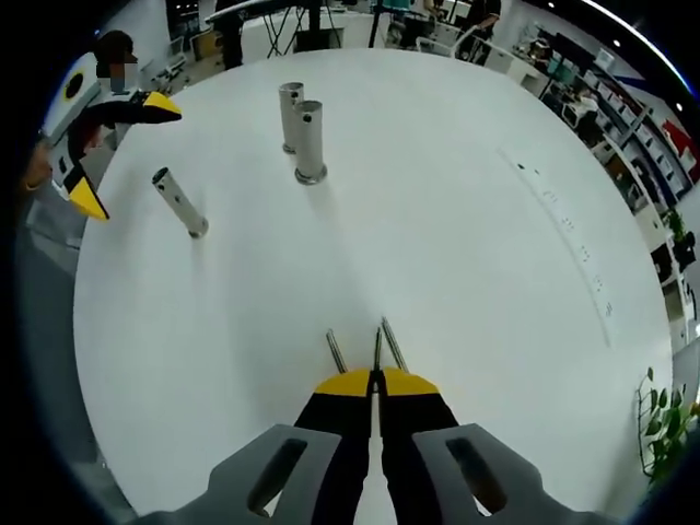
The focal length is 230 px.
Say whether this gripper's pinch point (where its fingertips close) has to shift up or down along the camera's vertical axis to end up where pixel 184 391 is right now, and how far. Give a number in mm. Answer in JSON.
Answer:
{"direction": "down", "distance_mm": 18}

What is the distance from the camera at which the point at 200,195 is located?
155 mm

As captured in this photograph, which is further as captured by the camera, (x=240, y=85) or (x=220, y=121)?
(x=240, y=85)

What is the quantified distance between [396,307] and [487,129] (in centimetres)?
28.7

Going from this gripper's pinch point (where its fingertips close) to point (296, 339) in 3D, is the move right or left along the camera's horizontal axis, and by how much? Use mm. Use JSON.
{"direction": "left", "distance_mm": 43}

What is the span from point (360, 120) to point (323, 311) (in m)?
0.200

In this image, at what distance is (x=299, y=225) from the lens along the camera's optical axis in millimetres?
152

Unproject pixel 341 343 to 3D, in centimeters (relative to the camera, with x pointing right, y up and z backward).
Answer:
(-1.3, -4.4, -12.5)

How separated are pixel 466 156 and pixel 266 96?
0.874 feet

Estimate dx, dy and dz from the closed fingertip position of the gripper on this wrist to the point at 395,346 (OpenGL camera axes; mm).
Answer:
(14, 16, -3)

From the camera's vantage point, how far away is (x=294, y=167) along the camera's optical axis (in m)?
0.174

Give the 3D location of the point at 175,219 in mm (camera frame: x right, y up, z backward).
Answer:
(-160, 40, -144)

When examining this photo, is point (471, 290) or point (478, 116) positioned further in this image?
point (478, 116)

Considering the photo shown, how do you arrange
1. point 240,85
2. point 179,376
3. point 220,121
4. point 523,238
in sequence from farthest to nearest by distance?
point 240,85, point 220,121, point 523,238, point 179,376

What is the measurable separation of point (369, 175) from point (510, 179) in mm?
162

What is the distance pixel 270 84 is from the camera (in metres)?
0.247

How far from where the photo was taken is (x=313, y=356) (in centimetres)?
12.1

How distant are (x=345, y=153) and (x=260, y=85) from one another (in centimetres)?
23.4

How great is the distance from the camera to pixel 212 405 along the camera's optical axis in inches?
3.87

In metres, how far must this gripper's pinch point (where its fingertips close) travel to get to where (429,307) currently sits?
0.053

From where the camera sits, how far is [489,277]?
0.504 ft

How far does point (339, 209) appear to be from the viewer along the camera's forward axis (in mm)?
161

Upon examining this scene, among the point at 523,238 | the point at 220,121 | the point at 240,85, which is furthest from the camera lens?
the point at 240,85

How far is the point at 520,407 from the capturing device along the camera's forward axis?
11.5 centimetres

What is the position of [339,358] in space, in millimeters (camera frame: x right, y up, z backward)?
(-14, -51, -122)

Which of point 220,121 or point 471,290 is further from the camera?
point 220,121

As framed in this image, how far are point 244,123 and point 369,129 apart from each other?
0.144 metres
